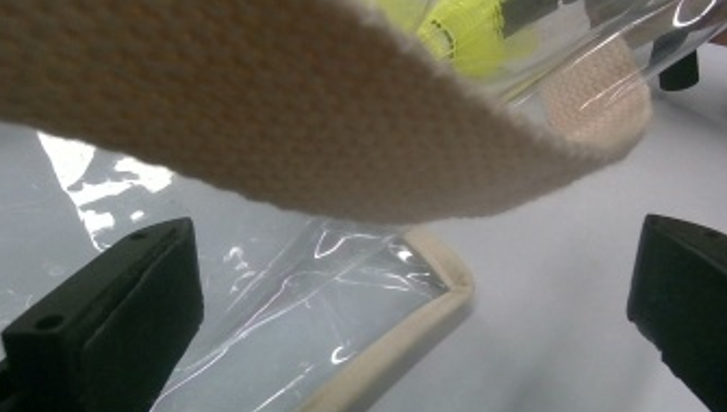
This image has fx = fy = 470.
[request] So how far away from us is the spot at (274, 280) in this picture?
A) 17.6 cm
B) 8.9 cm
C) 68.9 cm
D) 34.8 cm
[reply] A) 17.6 cm
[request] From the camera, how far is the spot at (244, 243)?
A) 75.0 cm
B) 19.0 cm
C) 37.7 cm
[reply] B) 19.0 cm
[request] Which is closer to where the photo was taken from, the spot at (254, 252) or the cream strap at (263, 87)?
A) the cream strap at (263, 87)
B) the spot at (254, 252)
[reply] A) the cream strap at (263, 87)
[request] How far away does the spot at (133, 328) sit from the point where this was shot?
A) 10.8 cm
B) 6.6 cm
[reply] B) 6.6 cm
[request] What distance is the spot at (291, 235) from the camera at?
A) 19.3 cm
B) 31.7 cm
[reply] A) 19.3 cm
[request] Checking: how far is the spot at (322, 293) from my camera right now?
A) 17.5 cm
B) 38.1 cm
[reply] A) 17.5 cm
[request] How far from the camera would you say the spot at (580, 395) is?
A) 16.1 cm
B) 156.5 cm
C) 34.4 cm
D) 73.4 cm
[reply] A) 16.1 cm
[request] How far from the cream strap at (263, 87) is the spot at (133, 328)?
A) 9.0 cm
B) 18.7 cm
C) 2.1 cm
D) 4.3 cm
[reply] D) 4.3 cm
